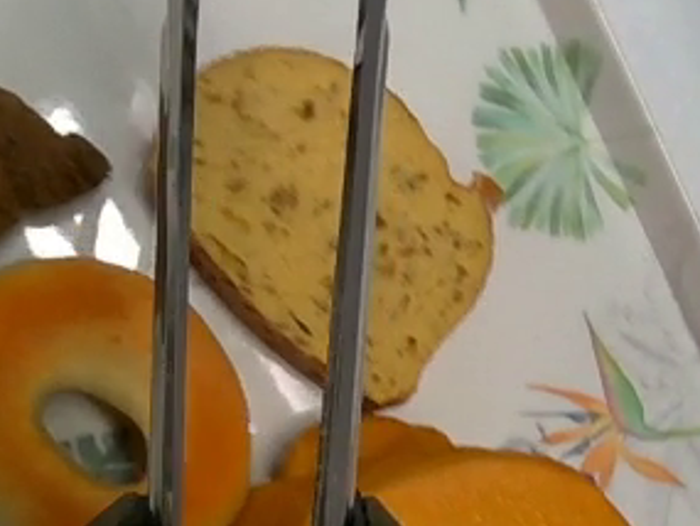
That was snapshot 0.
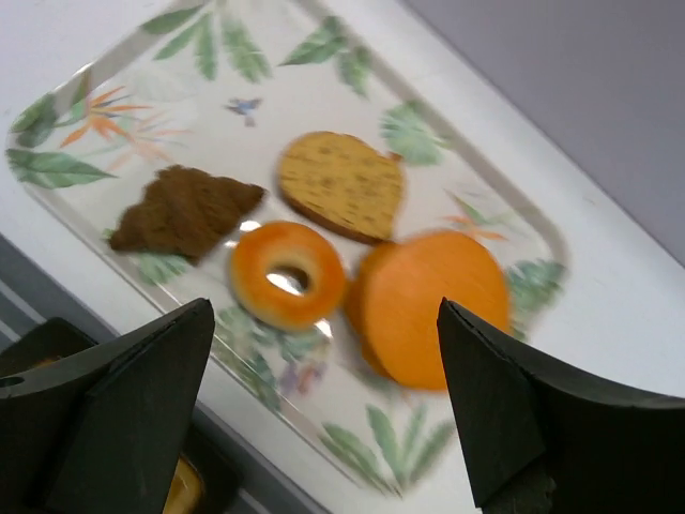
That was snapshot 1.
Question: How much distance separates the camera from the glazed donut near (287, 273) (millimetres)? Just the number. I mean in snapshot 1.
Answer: 340

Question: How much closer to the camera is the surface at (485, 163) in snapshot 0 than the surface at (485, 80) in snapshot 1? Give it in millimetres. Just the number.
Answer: 100

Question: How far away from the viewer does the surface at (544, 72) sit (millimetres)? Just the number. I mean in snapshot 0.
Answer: 361

